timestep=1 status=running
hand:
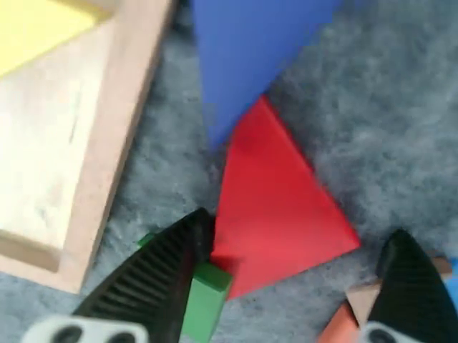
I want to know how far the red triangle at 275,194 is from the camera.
The distance from the camera to the red triangle at 275,194 is 3.8 inches.
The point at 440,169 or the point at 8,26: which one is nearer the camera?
Comparing the point at 440,169 and the point at 8,26, the smaller distance from the camera belongs to the point at 8,26.
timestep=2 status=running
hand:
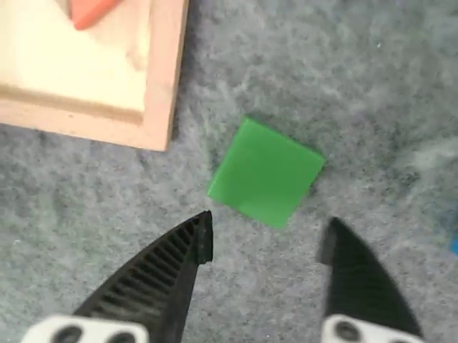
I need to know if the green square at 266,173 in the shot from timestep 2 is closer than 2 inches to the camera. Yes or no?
No
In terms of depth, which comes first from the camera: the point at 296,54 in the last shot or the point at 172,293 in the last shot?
The point at 296,54 in the last shot and the point at 172,293 in the last shot differ in depth, and the closer of them is the point at 172,293 in the last shot.
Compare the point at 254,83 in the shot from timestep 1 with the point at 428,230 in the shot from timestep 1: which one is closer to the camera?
Comparing the point at 254,83 in the shot from timestep 1 with the point at 428,230 in the shot from timestep 1, the nearer to the camera is the point at 254,83 in the shot from timestep 1.
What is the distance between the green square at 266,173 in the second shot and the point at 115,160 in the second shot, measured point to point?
The point at 115,160 in the second shot lies at a distance from the green square at 266,173 in the second shot of about 2.5 inches.
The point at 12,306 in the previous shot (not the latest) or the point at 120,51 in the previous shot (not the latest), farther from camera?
Of the point at 12,306 in the previous shot (not the latest) and the point at 120,51 in the previous shot (not the latest), the one sitting further away is the point at 12,306 in the previous shot (not the latest).
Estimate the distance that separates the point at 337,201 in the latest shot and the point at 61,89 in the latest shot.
The distance from the point at 337,201 in the latest shot to the point at 61,89 in the latest shot is 4.7 inches.
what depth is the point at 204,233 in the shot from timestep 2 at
The camera sees the point at 204,233 in the shot from timestep 2 at a depth of 4.4 inches.
